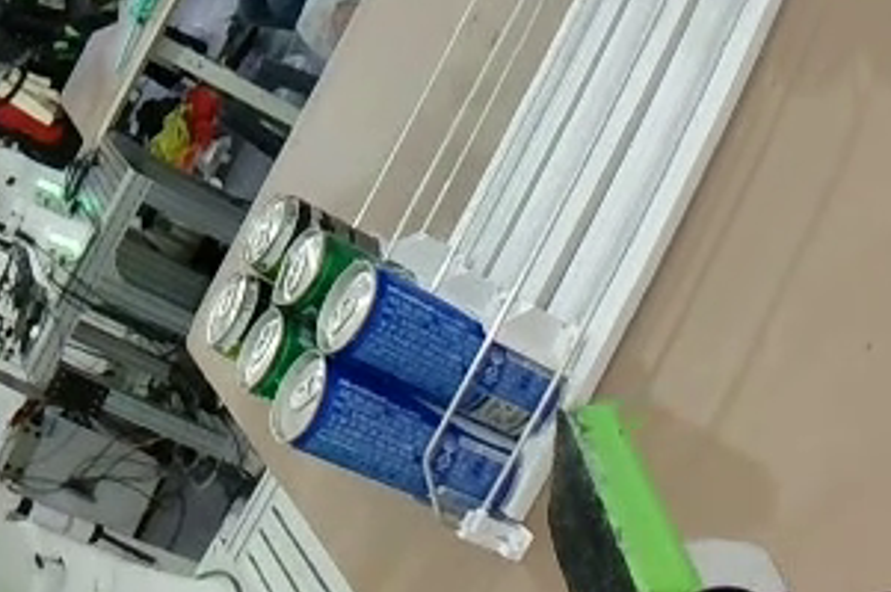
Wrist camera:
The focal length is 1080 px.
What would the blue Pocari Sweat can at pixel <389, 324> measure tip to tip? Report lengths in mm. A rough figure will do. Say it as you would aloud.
One hundred thirty-three millimetres
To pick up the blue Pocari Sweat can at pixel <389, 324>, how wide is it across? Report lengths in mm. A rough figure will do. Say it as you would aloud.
Fifty millimetres
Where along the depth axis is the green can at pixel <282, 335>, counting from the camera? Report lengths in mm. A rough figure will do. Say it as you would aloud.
Six hundred six millimetres
